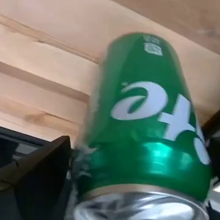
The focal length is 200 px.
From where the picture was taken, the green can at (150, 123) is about 8.3 cm away.
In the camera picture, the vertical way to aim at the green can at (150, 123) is up.
